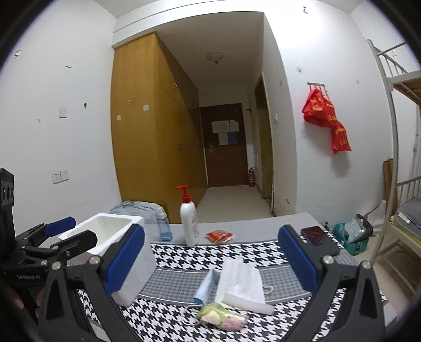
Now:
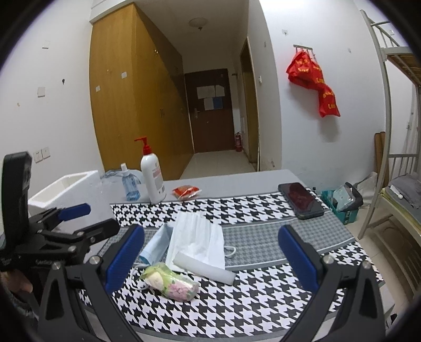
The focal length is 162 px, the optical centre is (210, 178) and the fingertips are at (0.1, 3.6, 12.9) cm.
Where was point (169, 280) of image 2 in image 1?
[225, 316]
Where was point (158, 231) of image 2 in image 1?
[207, 276]
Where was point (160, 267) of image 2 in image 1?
[215, 306]
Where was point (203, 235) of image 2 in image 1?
[245, 278]
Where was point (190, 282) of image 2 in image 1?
[241, 316]
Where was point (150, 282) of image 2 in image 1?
[206, 319]
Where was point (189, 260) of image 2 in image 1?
[235, 299]
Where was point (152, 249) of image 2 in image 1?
[205, 291]
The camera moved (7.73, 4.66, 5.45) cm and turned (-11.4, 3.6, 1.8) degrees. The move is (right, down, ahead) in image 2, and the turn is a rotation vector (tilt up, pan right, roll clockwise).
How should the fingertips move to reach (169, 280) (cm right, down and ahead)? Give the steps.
Match in image 1: (225, 316)
Lens distortion: too large to triangulate
Estimated depth ≈ 19.3 cm
Right of the camera ≈ -5.9 cm
Down from the camera ≈ 14.5 cm
Offset = (right, down, depth) − fingertips = (-5.9, 14.5, 19.3) − (0.1, 3.6, 12.9) = (-6.0, 10.9, 6.4) cm
Between the fingers? no
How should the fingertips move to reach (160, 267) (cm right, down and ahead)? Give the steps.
Match in image 1: (215, 306)
Lens distortion: too large to triangulate
Estimated depth ≈ 21.2 cm
Right of the camera ≈ -7.7 cm
Down from the camera ≈ 13.5 cm
Offset = (right, down, depth) − fingertips = (-7.7, 13.5, 21.2) − (0.1, 3.6, 12.9) = (-7.8, 9.9, 8.3) cm
Between the fingers? no
